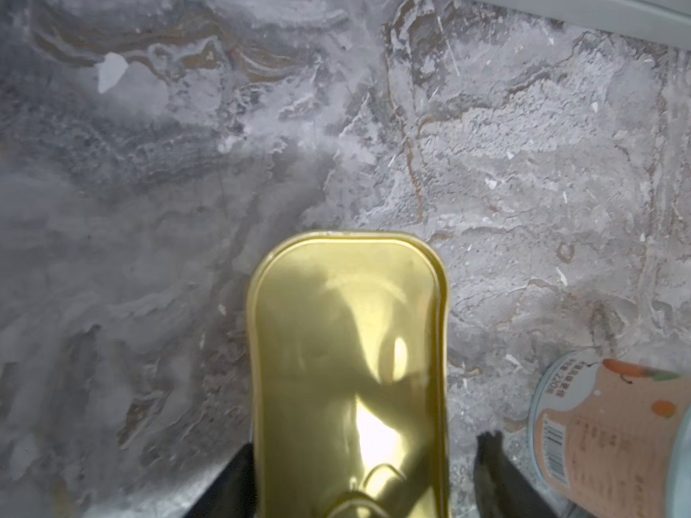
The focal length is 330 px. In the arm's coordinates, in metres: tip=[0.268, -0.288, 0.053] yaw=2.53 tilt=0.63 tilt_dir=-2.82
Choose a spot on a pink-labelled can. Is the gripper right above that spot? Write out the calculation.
Pink-labelled can: at (620, 425)
Spot straight below the gripper: (363, 461)
Offset right in the image ~ 0.122 m
Offset up in the image ~ -0.011 m, ignoring height (the point only appears above the landing spot because of the viewpoint)
Image right, in the arm's axes = (cos(yaw), sin(yaw)) = (cos(2.53), sin(2.53)) = (-0.819, 0.574)
Image up, in the arm's axes = (-sin(yaw), cos(yaw)) = (-0.574, -0.819)
Move = offset right * image right + offset up * image up = 0.122 * (-0.819, 0.574) + (-0.011) * (-0.574, -0.819) = (-0.094, 0.079) m
Target = tip + move = (0.268, -0.288) + (-0.094, 0.079) = (0.174, -0.209) m
Distance to move = sqrt((-0.094)**2 + 0.079**2) = 0.123 m
Lined up (within 0.02 m)? 0.123 >= 0.02, so no
